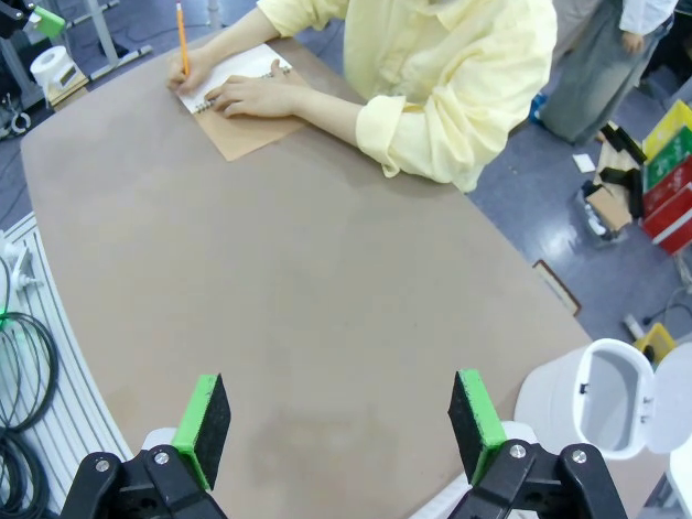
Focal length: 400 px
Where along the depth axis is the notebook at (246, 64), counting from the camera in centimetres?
69.3
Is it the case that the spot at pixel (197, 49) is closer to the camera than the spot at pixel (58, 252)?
No.
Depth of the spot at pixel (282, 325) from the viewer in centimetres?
48.8
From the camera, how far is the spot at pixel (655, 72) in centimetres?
265.8
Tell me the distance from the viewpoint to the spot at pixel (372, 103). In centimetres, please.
57.0
